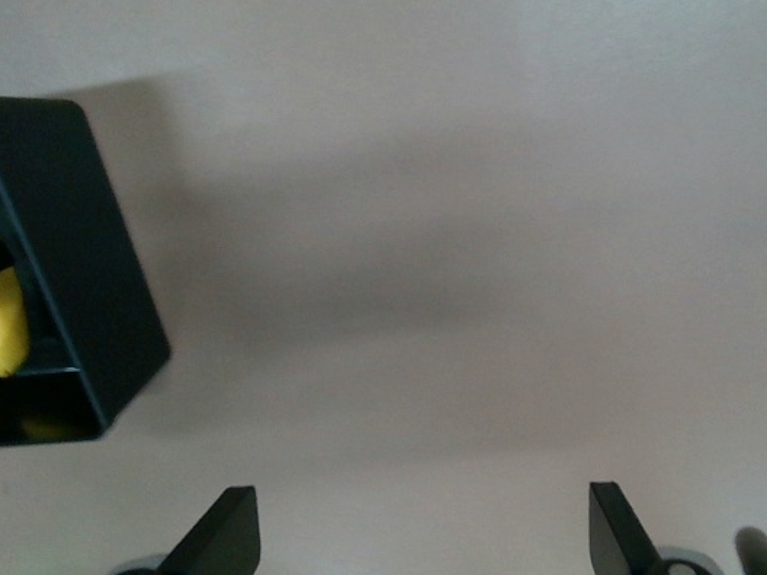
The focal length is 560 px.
Input: What's the sideways correction so the jaws line up with the banana located at (x=10, y=323)?
Output: 0.328 m to the left
Input: Robot, how far forward along the tool axis is the banana located at (x=10, y=323) from your fingertips?
Output: About 0.263 m
